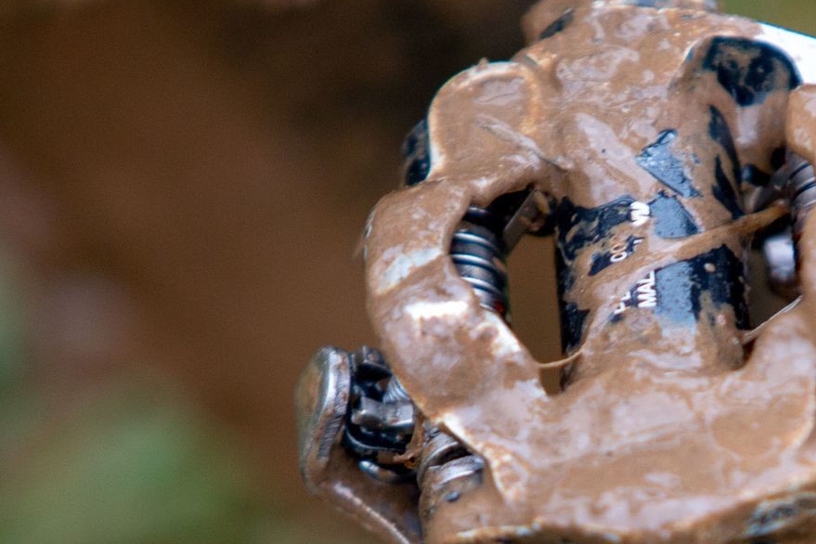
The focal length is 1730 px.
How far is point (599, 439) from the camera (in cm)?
16.9
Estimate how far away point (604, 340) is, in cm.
18.1
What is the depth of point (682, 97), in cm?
19.4
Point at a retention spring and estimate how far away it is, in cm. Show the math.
Position in the image: (482, 258)
Opposite edges: (471, 207), (500, 315)
Size in pixels = sqrt((500 - 471)**2 + (315 - 207)**2) = 112 px
Actual size ~ 1.2 cm
Distance from the camera = focal length * actual size / size in pixels = 1730 * 1.2 / 112 = 18.5 cm
